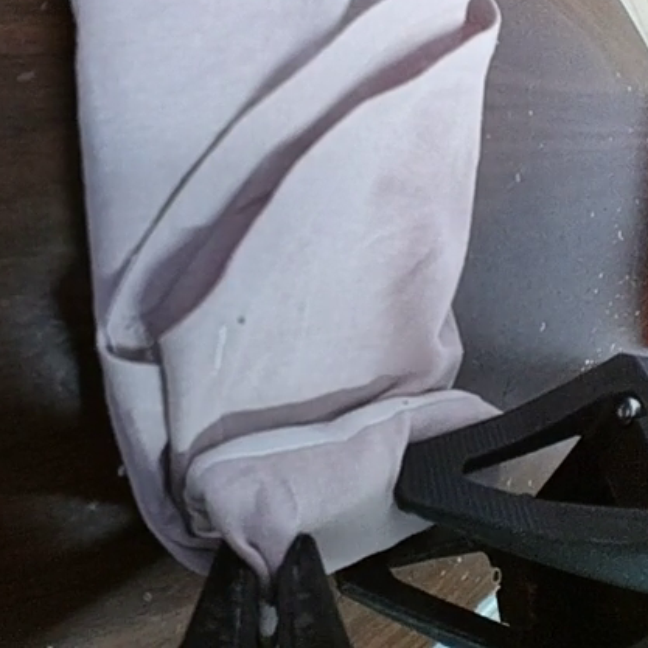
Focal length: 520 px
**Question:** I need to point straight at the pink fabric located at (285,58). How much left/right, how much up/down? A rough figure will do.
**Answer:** right by 0 centimetres and up by 9 centimetres

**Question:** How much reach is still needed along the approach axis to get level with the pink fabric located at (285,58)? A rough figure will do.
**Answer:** roughly 4 centimetres

